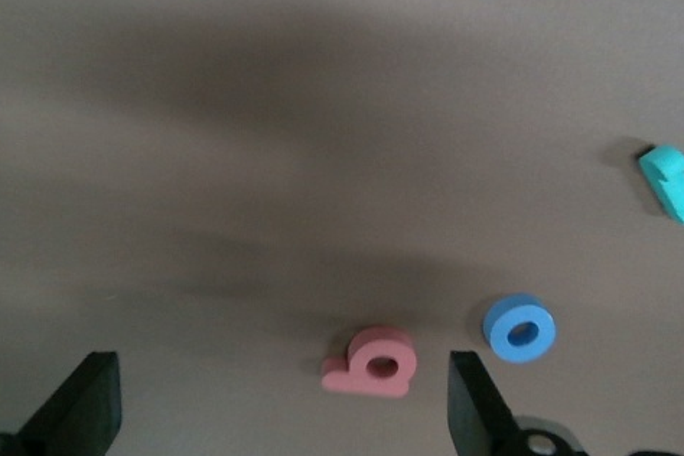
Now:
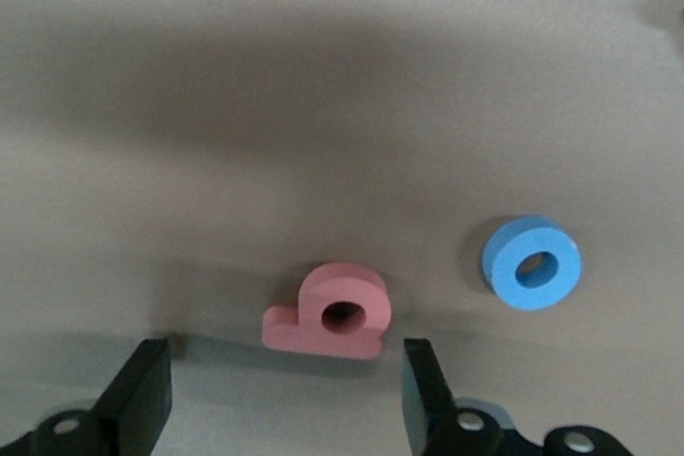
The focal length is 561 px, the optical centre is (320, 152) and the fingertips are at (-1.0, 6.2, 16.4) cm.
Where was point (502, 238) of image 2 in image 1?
[499, 310]
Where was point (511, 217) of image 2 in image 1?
[506, 294]
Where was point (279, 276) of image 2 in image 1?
[333, 335]
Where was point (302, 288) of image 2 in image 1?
[351, 345]
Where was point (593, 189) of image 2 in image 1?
[566, 276]
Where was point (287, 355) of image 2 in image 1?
[341, 397]
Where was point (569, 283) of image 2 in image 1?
[546, 344]
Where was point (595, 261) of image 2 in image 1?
[565, 330]
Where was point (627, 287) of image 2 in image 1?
[589, 347]
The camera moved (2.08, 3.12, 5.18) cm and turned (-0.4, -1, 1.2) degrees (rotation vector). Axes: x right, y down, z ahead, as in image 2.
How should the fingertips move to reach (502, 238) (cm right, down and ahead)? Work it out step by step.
In image 1: (499, 310)
Lens distortion: small
With the camera's turn undone = (499, 310) rotated by (0.4, 1, -1.2) degrees = (513, 303)
Parallax in y = 303 - 238 = 65 px
Pixels from centre = 303 - 152 = 151 px
Depth = (focal length * move down - pixels from centre * move ahead) / parallax = (561 * 3.12 - 151 * 5.18) / 65 = (1750.32 - 782.18) / 65 = 968.14 / 65 = 14.9 cm
Right of the camera = (x - centre x) * depth / focal length = (502 - 320) * 14.9 / 561 = 4.8 cm
Down from the camera = (y - centre y) * depth / focal length = (238 - 152) * 14.9 / 561 = 2.3 cm
From the fingertips = (right, down, depth) - fingertips = (4.8, 2.3, 14.9) - (-1.0, 6.2, 16.4) = (5.8, -3.9, -1.5) cm
If I closed now, would that point be between the fingertips? no
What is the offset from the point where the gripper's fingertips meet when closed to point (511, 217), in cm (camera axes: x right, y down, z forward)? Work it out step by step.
In image 1: (506, 294)
Lens distortion: small
With the camera's turn undone = (506, 294) rotated by (0.4, 1, -1.2) degrees = (520, 287)
Parallax in y = 287 - 217 = 70 px
Pixels from centre = 287 - 152 = 135 px
Depth = (focal length * move down - pixels from centre * move ahead) / parallax = (561 * 3.12 - 135 * 5.18) / 70 = (1750.32 - 699.3) / 70 = 1051.02 / 70 = 15.0 cm
Right of the camera = (x - centre x) * depth / focal length = (511 - 320) * 15.0 / 561 = 5.1 cm
Down from the camera = (y - centre y) * depth / focal length = (217 - 152) * 15.0 / 561 = 1.7 cm
From the fingertips = (right, down, depth) - fingertips = (5.1, 1.7, 15.0) - (-1.0, 6.2, 16.4) = (6.1, -4.5, -1.4) cm
If I closed now, would that point be between the fingertips? no
